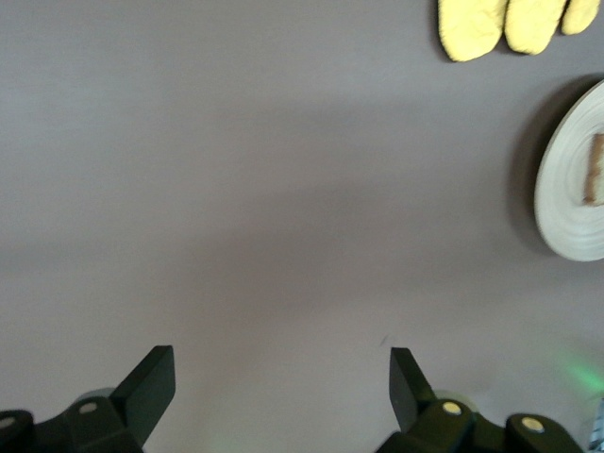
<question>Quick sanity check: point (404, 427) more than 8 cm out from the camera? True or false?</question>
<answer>True</answer>
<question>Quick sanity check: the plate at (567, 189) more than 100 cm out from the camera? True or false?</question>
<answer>False</answer>
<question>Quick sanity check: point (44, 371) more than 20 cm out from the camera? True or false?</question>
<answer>True</answer>
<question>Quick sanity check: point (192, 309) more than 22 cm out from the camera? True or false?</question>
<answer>True</answer>
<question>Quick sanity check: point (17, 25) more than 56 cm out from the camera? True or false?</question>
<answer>False</answer>
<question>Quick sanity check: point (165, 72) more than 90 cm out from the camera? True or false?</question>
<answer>False</answer>
